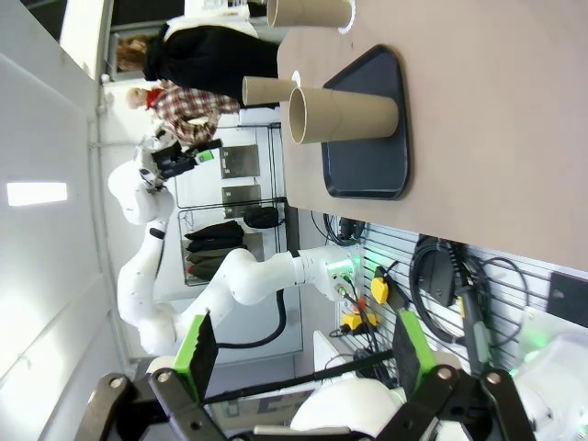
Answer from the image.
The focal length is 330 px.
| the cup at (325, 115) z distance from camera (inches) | 17.4 |
